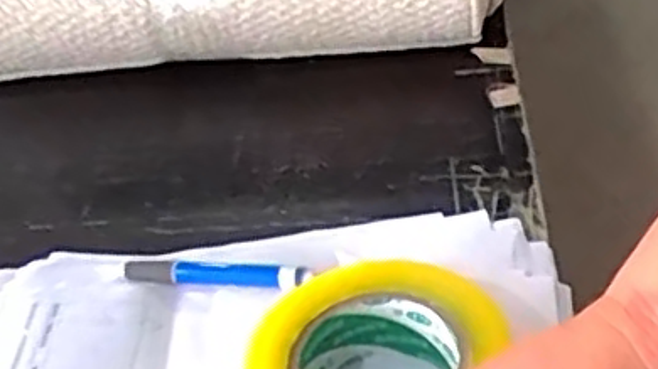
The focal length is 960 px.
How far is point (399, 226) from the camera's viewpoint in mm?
581

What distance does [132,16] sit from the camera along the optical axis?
0.701m

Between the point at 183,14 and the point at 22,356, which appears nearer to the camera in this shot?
the point at 22,356

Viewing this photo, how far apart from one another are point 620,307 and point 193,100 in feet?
1.441

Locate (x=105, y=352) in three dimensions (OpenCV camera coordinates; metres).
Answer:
(-0.116, 0.089, 0.522)

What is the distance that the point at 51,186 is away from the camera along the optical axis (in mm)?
655

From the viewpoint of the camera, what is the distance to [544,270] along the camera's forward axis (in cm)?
53.3

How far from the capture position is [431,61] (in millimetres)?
716

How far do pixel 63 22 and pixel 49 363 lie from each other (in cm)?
28.2

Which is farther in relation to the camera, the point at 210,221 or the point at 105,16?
the point at 105,16

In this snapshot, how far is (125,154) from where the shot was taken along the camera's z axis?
676mm

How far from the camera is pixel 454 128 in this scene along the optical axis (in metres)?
0.645

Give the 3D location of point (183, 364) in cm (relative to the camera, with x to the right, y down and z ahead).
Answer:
(-7.6, 9.5, 52.0)

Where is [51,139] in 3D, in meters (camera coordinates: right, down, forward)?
(-0.195, -0.032, 0.706)

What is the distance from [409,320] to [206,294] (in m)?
0.128

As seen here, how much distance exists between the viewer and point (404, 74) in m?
0.709

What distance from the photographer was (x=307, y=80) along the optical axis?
73.2 cm

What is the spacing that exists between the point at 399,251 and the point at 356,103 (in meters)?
0.160

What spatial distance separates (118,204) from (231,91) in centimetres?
14.6

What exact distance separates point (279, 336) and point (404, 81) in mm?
288

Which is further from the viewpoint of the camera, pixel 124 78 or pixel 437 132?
pixel 124 78

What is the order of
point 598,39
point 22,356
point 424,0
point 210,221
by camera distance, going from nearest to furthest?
point 22,356
point 210,221
point 424,0
point 598,39

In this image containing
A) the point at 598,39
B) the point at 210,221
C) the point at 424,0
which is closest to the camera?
the point at 210,221
